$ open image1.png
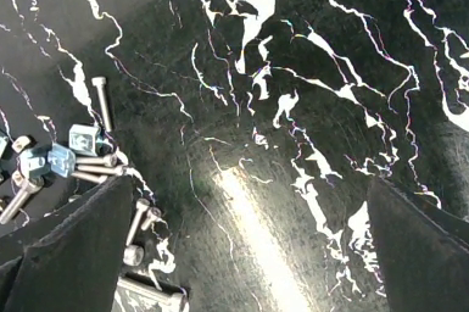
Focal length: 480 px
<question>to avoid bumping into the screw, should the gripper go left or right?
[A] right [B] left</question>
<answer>A</answer>
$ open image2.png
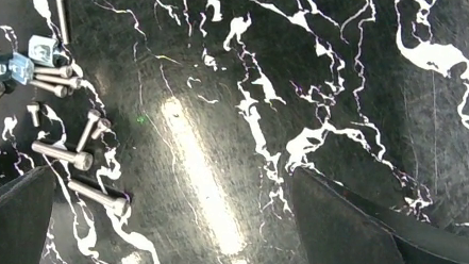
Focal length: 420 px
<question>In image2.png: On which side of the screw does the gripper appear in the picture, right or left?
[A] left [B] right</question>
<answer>B</answer>
